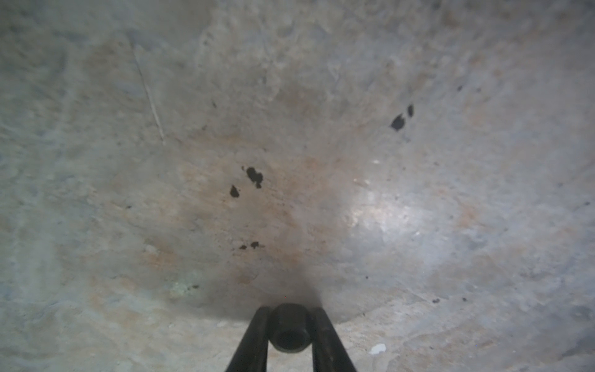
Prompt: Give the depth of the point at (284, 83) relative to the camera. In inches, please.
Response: The point at (284, 83) sits about 2.3 in away.

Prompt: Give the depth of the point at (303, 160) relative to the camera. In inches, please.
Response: The point at (303, 160) sits about 2.6 in away.

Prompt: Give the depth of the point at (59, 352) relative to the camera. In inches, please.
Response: The point at (59, 352) sits about 4.2 in away.

